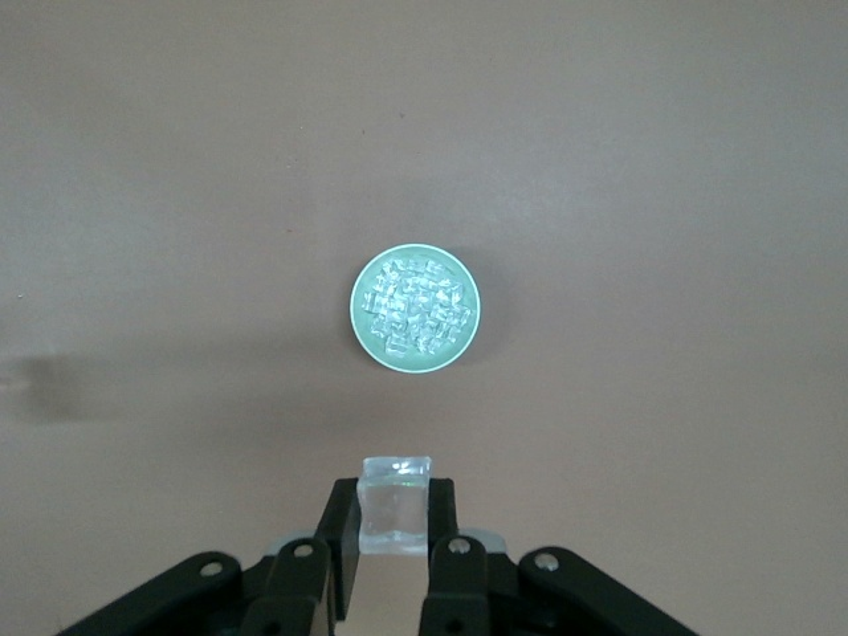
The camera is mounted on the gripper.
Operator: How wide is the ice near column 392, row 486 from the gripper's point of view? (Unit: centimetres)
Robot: Approximately 1.9 cm
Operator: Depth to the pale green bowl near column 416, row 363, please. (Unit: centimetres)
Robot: Approximately 55.6 cm
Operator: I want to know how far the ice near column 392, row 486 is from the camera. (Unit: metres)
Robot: Approximately 0.143 m
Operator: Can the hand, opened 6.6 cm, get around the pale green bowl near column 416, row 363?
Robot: No
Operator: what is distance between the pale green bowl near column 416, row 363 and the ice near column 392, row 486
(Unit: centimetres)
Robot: Approximately 41.3 cm
